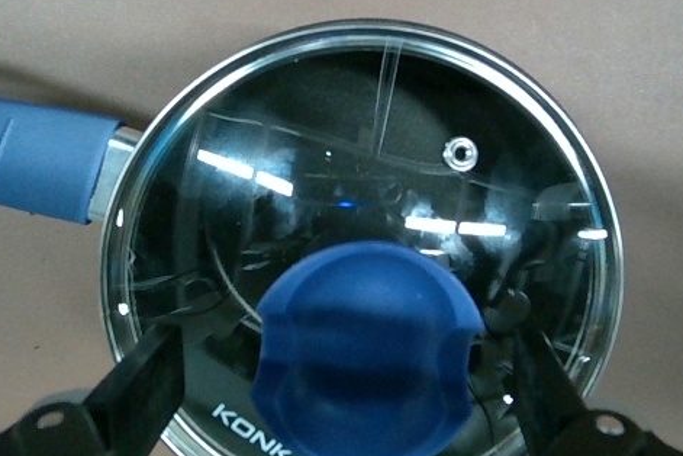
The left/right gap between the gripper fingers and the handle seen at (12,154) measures 107 millimetres left.
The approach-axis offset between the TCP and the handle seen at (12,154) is 17 millimetres.
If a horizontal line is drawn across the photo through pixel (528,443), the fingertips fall above it.
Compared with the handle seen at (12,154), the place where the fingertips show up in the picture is lower.
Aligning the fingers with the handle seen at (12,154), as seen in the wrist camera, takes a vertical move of 59 millimetres up.
